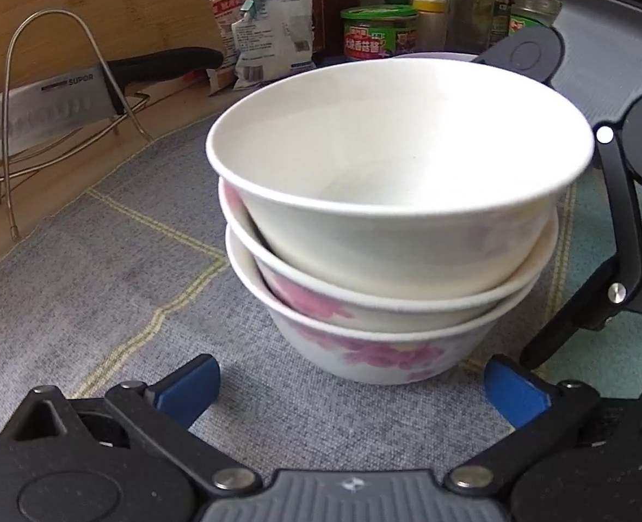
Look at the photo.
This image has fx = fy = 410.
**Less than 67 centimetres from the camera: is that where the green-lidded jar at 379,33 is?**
yes

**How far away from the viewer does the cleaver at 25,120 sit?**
22.9 centimetres

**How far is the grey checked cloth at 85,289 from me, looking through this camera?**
19.5 centimetres

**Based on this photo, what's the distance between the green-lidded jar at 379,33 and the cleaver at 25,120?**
40.2 centimetres

